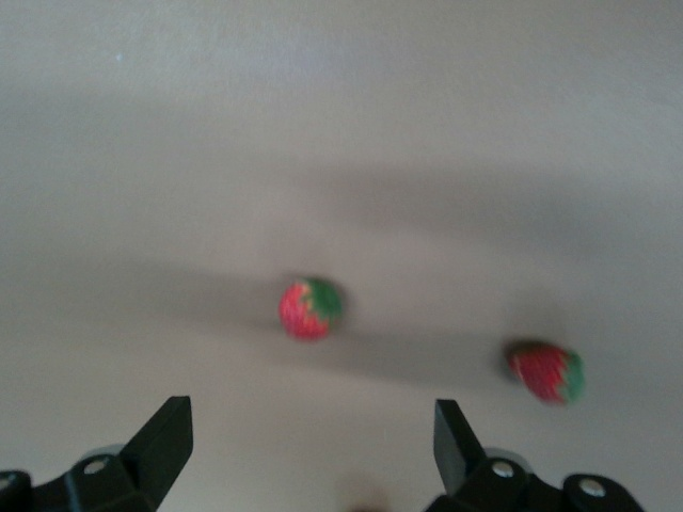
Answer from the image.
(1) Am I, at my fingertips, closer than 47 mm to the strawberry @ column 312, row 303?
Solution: no
